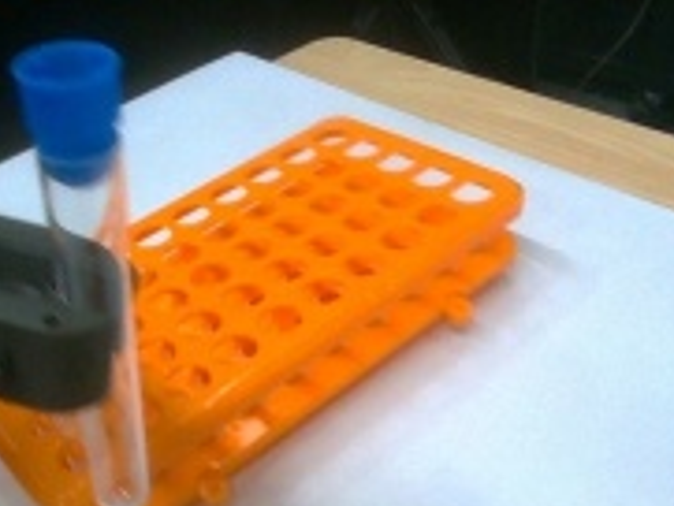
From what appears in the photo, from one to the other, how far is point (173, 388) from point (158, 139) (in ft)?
0.955

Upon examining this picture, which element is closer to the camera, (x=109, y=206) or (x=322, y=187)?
(x=109, y=206)

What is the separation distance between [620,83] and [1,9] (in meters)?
1.137

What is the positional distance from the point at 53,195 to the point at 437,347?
0.248m

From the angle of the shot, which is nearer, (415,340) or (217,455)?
(217,455)

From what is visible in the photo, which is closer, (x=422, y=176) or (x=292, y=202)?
(x=292, y=202)

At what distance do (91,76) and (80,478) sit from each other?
17.0cm

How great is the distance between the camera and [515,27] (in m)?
1.617

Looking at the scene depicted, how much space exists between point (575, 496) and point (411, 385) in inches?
3.11

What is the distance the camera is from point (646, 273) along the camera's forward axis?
1.271ft

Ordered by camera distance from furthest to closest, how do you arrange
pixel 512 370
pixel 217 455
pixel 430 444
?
pixel 512 370
pixel 430 444
pixel 217 455

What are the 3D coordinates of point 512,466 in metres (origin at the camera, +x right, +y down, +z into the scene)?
(0.064, 0.080, 0.304)

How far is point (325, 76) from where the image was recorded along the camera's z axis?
639mm

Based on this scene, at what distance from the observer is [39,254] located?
161 mm

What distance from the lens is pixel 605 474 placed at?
0.299 metres

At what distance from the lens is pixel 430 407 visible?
33.2 centimetres

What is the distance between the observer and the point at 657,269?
38.8 centimetres

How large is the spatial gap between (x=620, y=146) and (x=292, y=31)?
43.85 inches

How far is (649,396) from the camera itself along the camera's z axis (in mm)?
327

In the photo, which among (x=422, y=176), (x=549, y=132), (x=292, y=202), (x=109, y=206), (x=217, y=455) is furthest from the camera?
(x=549, y=132)

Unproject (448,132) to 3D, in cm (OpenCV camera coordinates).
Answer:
(6.6, -7.3, 51.6)

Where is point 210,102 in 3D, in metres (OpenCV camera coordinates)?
(-0.091, -0.107, 0.579)

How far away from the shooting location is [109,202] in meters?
0.137
